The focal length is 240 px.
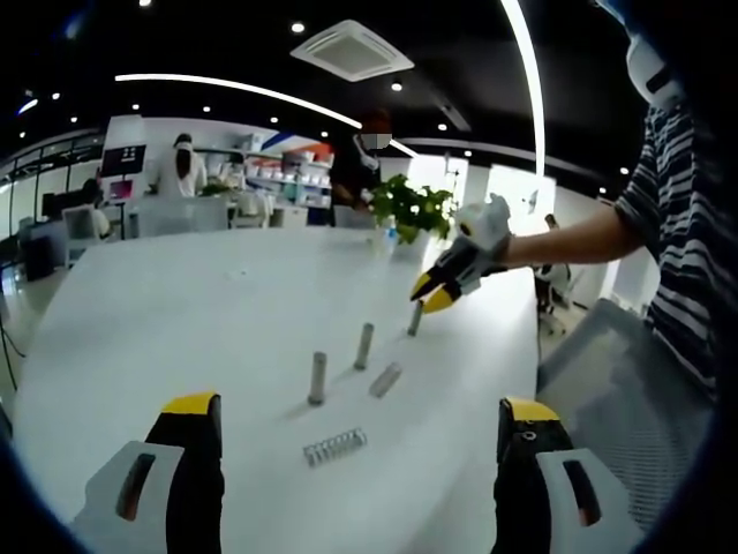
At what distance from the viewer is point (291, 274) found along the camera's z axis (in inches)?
22.13

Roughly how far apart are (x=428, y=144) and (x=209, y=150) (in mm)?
4725

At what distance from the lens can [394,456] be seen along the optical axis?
17.1cm

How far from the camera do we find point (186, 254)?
22.47 inches

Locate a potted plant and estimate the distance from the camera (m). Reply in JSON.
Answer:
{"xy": [411, 207], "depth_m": 0.887}

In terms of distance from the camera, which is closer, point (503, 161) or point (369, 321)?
point (369, 321)

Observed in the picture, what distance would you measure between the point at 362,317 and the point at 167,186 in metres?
2.277

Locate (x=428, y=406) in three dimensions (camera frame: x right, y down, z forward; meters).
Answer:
(0.069, 0.130, 0.235)

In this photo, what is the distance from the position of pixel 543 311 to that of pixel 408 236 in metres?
3.079

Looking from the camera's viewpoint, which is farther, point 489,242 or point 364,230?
point 364,230

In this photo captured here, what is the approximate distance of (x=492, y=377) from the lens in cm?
29.2

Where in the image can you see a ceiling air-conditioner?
(352, 50)

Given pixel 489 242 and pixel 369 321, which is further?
pixel 369 321

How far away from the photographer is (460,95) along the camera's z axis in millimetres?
2692

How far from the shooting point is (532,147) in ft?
10.690

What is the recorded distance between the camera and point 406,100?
3295 mm

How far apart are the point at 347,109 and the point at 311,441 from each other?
5209 millimetres

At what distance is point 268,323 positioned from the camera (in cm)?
33.8

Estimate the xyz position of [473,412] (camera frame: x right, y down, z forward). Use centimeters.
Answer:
(12.2, 14.1, 22.9)
